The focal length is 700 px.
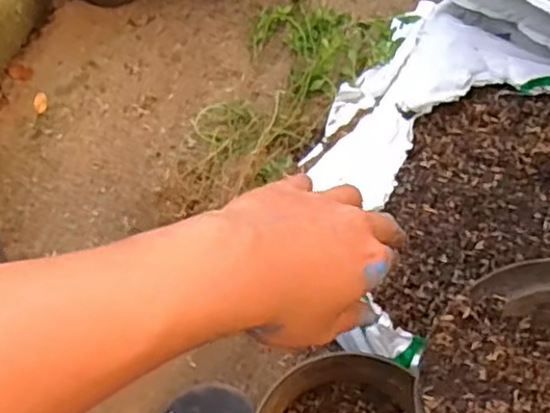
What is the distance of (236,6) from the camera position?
2.670ft

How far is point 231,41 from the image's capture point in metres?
0.798

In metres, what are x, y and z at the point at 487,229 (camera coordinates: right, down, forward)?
(0.189, 0.020, 0.626)

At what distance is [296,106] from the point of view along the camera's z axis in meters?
0.726

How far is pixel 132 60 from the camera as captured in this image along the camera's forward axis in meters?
0.787

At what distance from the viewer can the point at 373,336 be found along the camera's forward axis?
23.76 inches

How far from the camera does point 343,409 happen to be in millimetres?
623

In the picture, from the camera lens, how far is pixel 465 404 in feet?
1.566

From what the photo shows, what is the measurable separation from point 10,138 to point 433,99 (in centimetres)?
44.7

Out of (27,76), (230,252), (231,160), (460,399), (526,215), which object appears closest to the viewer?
(230,252)

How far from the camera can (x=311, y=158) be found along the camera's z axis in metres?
0.691

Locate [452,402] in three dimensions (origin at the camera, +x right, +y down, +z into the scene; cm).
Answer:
(11.9, 13.0, 47.7)

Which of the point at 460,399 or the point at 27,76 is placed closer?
the point at 460,399

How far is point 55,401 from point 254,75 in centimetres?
57.0

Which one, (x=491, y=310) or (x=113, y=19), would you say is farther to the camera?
(x=113, y=19)

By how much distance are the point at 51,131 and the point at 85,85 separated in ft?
0.211

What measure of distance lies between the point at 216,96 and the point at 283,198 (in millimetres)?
415

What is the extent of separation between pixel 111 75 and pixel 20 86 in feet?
0.333

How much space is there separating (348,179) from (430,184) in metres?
0.076

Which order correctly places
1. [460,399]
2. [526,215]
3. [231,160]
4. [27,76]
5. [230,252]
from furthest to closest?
[27,76] → [231,160] → [526,215] → [460,399] → [230,252]

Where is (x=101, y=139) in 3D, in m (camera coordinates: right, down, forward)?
(-0.189, -0.073, 0.760)

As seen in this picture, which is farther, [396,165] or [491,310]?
[396,165]

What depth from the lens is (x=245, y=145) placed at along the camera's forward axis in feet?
2.304
